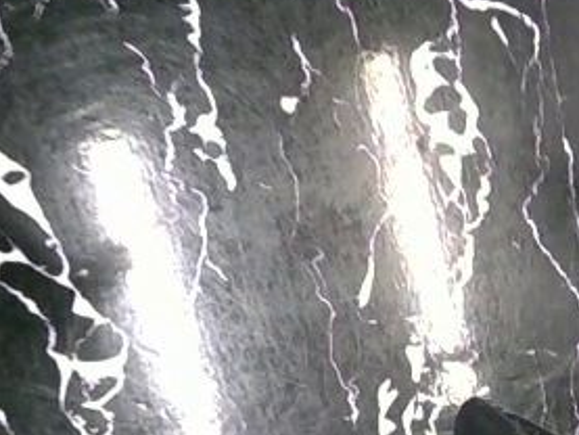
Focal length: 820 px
Quick one: depth of point (9, 264)?
A) 3.2 centimeters
B) 6.4 centimeters
C) 25.6 centimeters
D) 12.8 centimeters
C
Quick one: depth of point (360, 316)?
A) 30.8 centimeters
B) 43.5 centimeters
A
Quick one: depth of point (44, 285)?
A) 26.1 centimeters
B) 14.5 centimeters
A
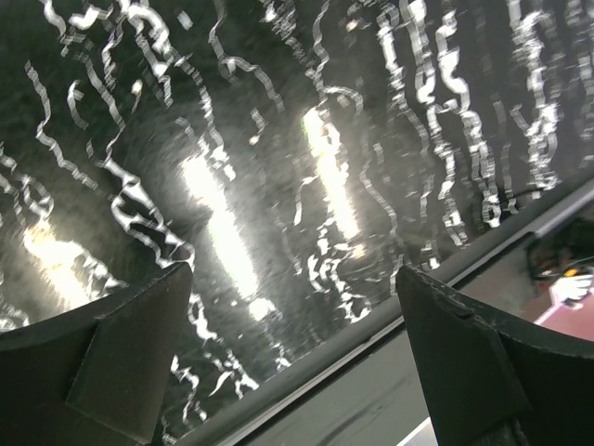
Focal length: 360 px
Quick one: depth of point (30, 289)?
A) 10.2 centimeters
B) 15.4 centimeters
C) 35.1 centimeters
D) 23.3 centimeters
D
Quick one: depth of point (365, 148)?
A) 33.5 centimeters
B) 8.1 centimeters
C) 68.0 centimeters
D) 16.5 centimeters
A
Quick one: depth of point (133, 432)?
A) 20.8 centimeters
B) 9.7 centimeters
C) 44.8 centimeters
B
